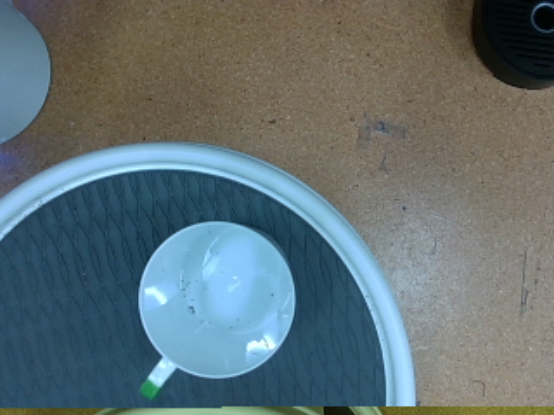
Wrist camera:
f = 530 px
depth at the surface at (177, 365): 244 mm
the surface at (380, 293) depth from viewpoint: 314 mm
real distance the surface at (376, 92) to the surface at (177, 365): 348 mm
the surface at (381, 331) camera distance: 319 mm
